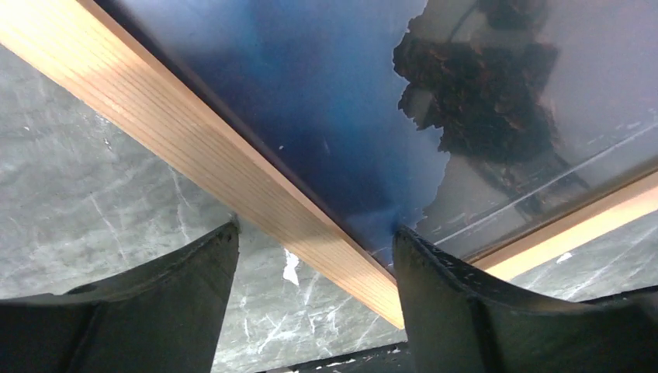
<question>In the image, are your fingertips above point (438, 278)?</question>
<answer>Yep.</answer>
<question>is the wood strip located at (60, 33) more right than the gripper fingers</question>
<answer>nope</answer>
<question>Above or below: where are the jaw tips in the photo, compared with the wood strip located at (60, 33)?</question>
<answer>The jaw tips appear below the wood strip located at (60, 33) in the photo.</answer>
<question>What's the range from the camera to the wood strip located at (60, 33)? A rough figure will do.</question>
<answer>Looks like 8 centimeters.</answer>
